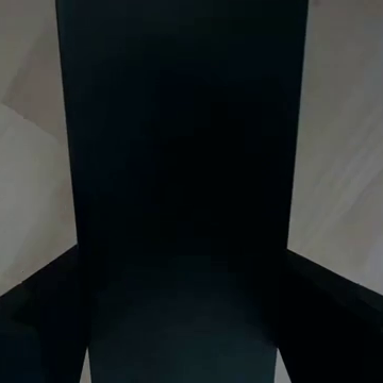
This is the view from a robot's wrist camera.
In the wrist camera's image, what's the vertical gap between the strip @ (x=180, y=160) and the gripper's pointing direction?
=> 3.6 centimetres up in the wrist view.
